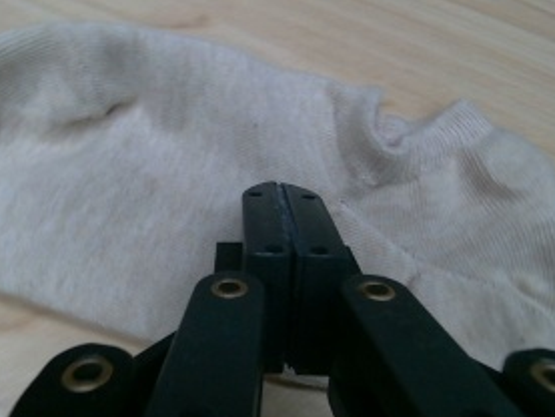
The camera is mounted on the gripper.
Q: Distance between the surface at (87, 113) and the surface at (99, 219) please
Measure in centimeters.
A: ~2.8 cm
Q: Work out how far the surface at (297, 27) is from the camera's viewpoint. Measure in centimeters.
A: ~14.5 cm
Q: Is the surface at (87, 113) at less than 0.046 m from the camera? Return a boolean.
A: False
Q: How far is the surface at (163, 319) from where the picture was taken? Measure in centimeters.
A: ~9.4 cm
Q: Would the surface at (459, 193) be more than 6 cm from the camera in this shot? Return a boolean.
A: True
